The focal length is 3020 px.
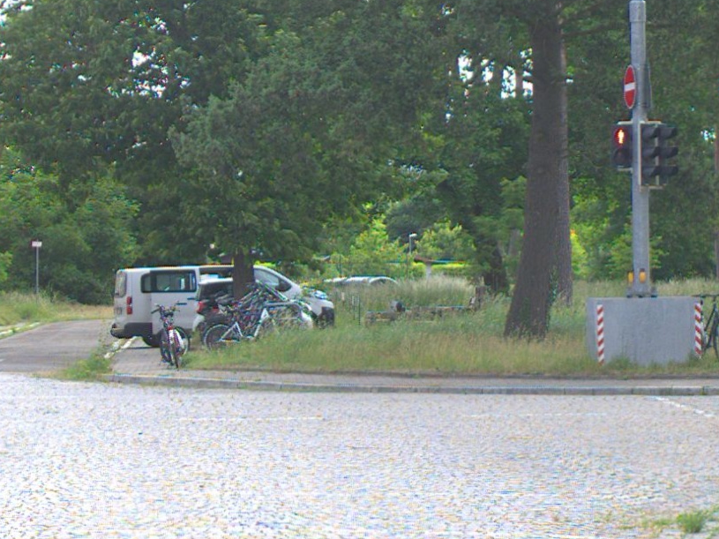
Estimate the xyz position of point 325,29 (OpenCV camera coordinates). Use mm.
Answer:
(-539, -3817, 48402)

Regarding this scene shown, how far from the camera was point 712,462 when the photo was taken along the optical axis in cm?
2412

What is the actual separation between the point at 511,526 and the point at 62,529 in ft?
8.94

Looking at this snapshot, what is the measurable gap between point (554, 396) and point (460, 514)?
52.4ft

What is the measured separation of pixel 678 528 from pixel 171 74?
41302mm

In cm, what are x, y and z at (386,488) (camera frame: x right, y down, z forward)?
(19, 153, 2129)

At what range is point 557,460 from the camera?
24.5 metres

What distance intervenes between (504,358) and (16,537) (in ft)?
84.7

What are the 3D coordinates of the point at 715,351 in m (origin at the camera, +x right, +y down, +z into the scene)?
(4.83, 1.11, 41.31)

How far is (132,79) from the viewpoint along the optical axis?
202 feet

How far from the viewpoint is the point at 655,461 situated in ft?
79.7

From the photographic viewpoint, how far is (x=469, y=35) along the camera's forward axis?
49.6m

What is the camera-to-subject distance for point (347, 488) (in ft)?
69.9

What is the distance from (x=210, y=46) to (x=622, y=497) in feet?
130

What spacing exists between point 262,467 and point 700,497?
426 centimetres

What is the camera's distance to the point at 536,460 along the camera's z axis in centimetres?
2448

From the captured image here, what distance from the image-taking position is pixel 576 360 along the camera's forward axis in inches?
1640

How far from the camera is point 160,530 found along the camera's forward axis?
58.9 ft
